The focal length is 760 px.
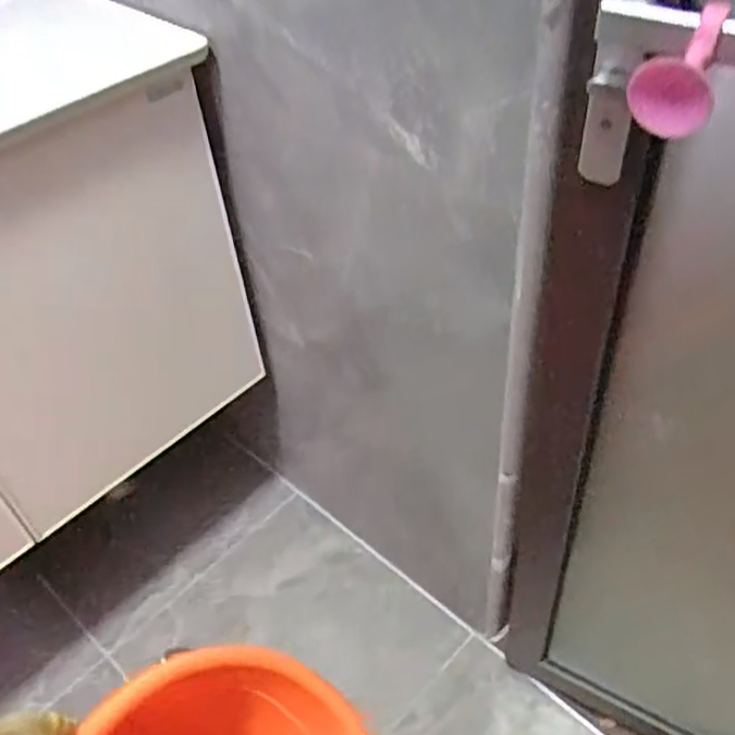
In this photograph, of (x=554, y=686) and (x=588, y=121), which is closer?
(x=588, y=121)

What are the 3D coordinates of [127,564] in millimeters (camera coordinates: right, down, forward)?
(-394, 324, 1262)

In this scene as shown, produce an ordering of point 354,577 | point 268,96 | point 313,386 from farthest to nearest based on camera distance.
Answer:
point 354,577 > point 313,386 > point 268,96

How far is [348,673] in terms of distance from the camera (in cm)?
109.1

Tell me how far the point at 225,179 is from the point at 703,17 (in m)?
0.586

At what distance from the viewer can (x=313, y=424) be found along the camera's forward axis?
3.563 feet

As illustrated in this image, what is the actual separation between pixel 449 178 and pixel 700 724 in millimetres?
812

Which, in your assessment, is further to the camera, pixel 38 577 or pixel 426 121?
pixel 38 577

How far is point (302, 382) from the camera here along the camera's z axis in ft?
3.450

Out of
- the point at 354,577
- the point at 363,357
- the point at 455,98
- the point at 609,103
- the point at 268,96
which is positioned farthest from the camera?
the point at 354,577

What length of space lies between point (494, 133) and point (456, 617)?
786 millimetres

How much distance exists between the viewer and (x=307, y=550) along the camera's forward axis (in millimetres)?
1261

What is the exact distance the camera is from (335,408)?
103.4 centimetres

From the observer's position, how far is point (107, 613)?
1251 mm

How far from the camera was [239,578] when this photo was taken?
4.032ft

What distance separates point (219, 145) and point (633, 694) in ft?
2.949

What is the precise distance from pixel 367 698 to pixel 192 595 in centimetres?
33.0

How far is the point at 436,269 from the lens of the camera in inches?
31.08

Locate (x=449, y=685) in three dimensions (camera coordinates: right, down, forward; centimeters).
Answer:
(11.6, 45.2, 108.0)

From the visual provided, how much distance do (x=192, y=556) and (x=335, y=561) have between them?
0.783 ft

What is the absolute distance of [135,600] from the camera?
1225 millimetres

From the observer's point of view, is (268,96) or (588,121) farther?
(268,96)

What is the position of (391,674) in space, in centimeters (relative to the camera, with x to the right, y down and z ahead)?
(3.5, 44.0, 108.9)
